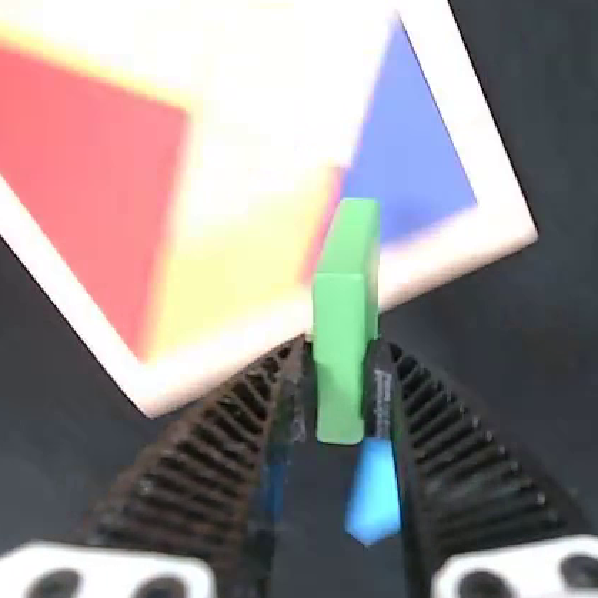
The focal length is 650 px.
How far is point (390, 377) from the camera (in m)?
0.12
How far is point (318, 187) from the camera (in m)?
0.17
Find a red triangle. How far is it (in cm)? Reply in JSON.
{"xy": [86, 150], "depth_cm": 16.2}
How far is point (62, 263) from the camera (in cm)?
17.4
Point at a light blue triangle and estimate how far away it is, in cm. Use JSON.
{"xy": [374, 507], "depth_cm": 21.3}
